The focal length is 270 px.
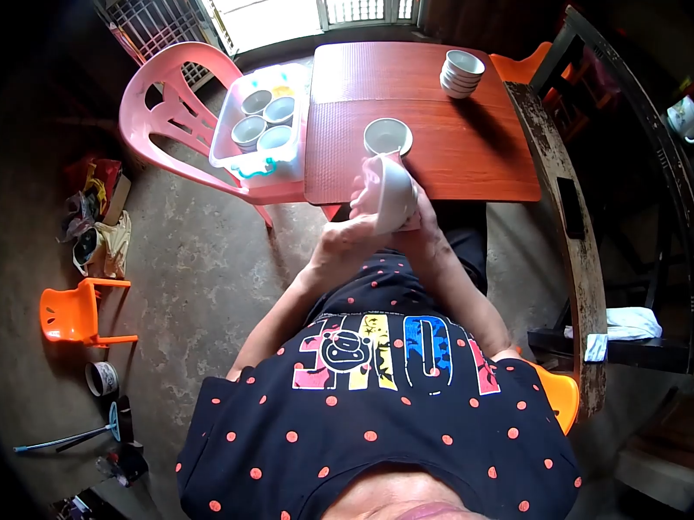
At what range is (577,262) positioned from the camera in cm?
51.7

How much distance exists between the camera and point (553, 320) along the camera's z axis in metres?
0.99

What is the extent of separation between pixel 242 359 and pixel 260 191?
0.51 metres

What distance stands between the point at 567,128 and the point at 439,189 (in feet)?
4.52

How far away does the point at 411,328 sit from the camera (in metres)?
0.28

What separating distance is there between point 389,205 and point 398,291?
172mm

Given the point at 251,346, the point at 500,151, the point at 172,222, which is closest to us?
the point at 251,346

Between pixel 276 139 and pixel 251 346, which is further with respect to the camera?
pixel 276 139

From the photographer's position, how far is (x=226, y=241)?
116.4 centimetres

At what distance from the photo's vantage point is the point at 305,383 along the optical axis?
0.23 meters

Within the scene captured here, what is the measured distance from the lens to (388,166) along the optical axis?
0.923ft

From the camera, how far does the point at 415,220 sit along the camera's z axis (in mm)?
323

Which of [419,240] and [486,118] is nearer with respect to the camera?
[419,240]

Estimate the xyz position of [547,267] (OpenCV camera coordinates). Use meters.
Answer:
(0.962, 0.036, 1.020)

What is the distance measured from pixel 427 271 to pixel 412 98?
0.52m

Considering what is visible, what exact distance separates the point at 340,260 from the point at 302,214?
2.908 ft

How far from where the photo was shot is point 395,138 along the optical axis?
0.51m

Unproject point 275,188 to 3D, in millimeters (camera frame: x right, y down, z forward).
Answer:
(-201, -200, 712)

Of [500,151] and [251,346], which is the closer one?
[251,346]

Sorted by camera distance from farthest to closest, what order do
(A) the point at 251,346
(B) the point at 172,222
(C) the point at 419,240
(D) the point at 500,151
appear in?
(B) the point at 172,222
(D) the point at 500,151
(A) the point at 251,346
(C) the point at 419,240

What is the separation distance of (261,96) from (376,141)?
0.42 meters

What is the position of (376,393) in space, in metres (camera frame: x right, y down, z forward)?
(0.024, 0.116, 0.209)

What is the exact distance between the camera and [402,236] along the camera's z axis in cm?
34.6
